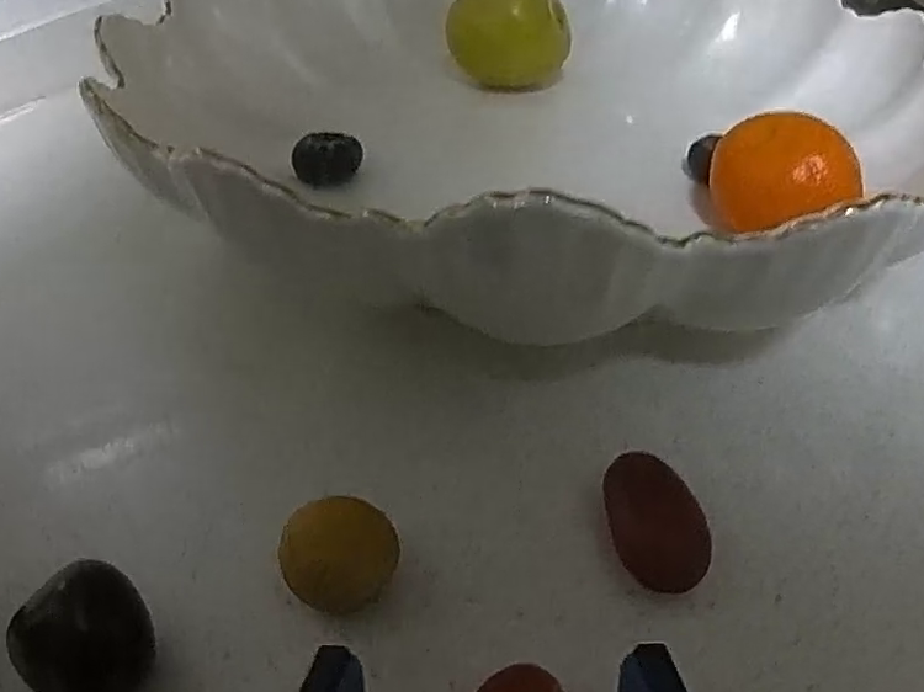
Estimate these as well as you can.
As seen in the photo, which lies farther from the camera: the dark red oval fruit seen at [660, 533] or the white scalloped bowl seen at [543, 216]?

In this photo, of the dark red oval fruit seen at [660, 533] and the white scalloped bowl seen at [543, 216], the more distant one is the dark red oval fruit.

Jaw opening for the dark red oval fruit seen at [660, 533]? Answer in centimeters.

The estimated width of the dark red oval fruit seen at [660, 533] is 1.8cm.

Tell me the distance between the camera and the green round fruit seen at [503, 27]. Answer in centimeters.

In camera coordinates, the green round fruit seen at [503, 27] has a depth of 24.6cm.

